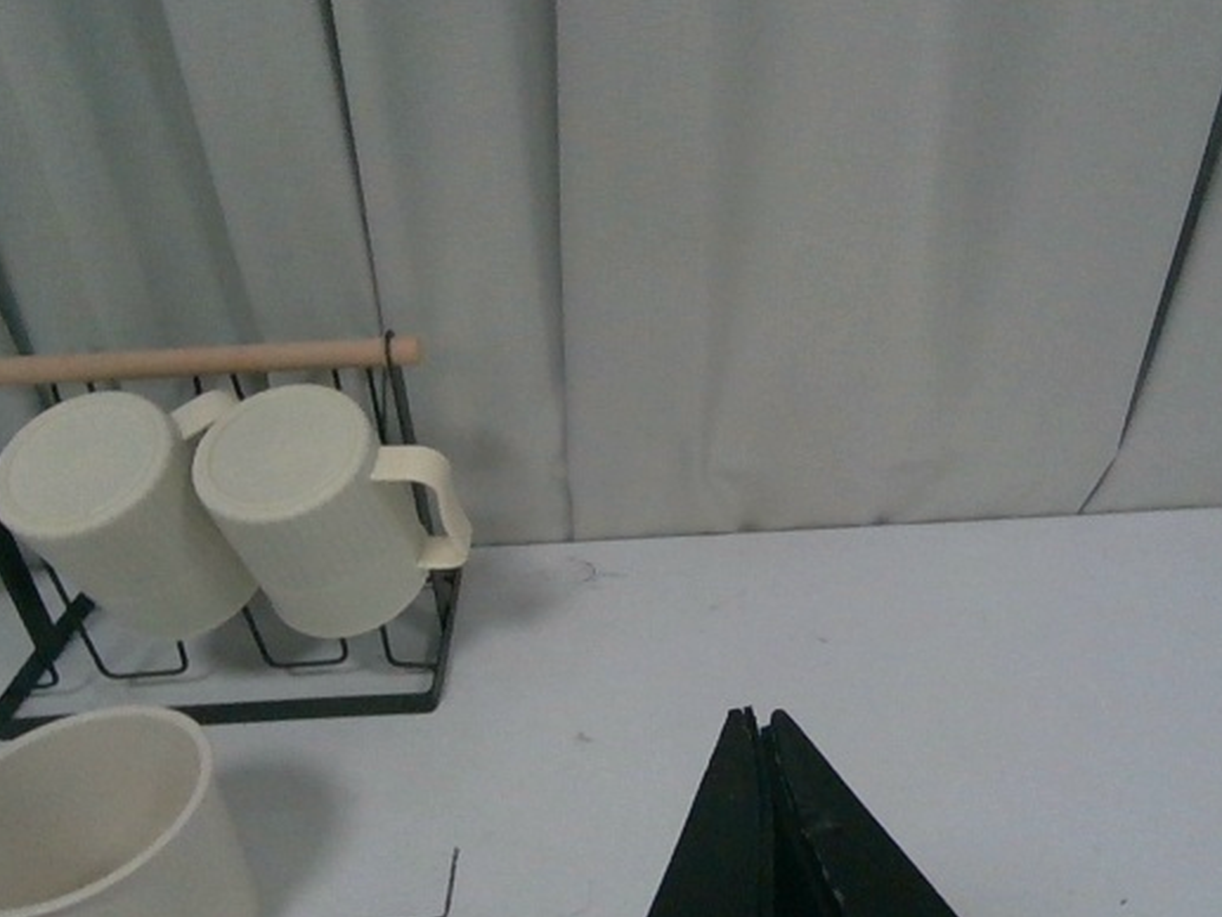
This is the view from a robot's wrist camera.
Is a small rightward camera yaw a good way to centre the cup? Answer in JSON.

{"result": "no"}

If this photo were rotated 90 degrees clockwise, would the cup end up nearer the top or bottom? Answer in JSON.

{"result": "top"}

